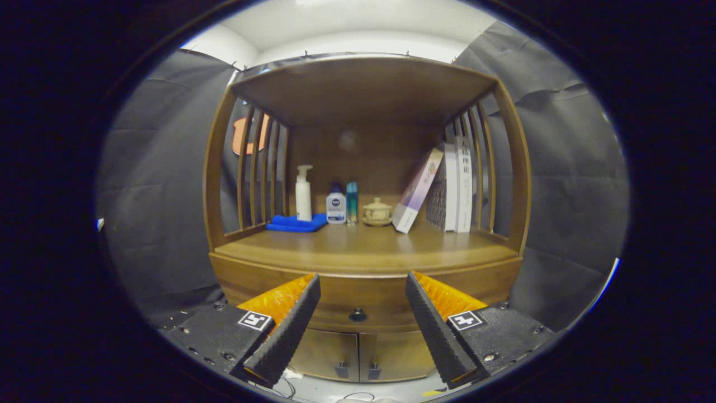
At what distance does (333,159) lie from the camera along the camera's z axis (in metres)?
0.553

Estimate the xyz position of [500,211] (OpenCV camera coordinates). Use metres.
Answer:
(0.709, 0.042, 0.729)

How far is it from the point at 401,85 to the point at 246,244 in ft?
1.609

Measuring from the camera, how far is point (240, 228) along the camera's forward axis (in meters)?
0.329

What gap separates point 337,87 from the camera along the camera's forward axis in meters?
0.305

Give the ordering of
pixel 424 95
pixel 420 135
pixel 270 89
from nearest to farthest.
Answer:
pixel 270 89 → pixel 424 95 → pixel 420 135

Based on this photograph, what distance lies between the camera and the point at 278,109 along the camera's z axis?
383 mm

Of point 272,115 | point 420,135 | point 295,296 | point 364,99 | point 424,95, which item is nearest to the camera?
point 295,296

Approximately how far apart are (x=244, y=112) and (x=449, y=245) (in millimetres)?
1388

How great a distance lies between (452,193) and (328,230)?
32.2 centimetres

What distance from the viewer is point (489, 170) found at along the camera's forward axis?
0.296 metres

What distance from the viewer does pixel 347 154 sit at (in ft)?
1.803

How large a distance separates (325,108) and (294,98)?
0.100 metres

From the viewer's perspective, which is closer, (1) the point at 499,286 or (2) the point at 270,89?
(1) the point at 499,286

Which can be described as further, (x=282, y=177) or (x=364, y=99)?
(x=282, y=177)

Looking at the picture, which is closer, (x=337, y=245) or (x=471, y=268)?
(x=471, y=268)

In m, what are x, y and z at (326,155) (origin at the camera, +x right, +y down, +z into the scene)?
(-0.118, -0.180, 0.553)

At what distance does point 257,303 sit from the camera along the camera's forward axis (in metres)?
0.081

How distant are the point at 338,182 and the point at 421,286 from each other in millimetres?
485

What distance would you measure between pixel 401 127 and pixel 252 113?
451 mm

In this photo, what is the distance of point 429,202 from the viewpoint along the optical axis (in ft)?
1.678

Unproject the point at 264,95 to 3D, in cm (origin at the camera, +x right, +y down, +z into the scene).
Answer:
(-22.8, -29.0, 29.1)

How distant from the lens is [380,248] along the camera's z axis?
1.017 ft
